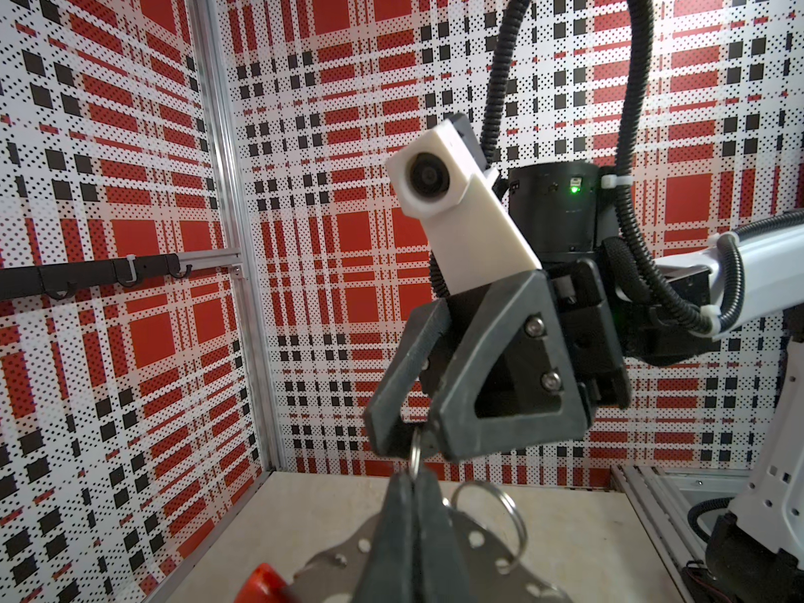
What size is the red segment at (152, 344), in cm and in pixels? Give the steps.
Actual span ≈ 6.8 cm
Endpoints: (148, 317), (156, 361)
Span in the image = √((156 − 148)² + (361 − 317)²) = 45 px
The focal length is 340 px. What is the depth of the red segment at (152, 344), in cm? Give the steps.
Distance = focal length × actual span / span in the image = 340 × 6.8 / 45 = 51.4 cm
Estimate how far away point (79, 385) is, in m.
0.448
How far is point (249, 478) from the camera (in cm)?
73.9
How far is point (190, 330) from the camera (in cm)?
61.7
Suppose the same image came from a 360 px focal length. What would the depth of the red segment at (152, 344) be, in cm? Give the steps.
Distance = focal length × actual span / span in the image = 360 × 6.8 / 45 = 54.4 cm
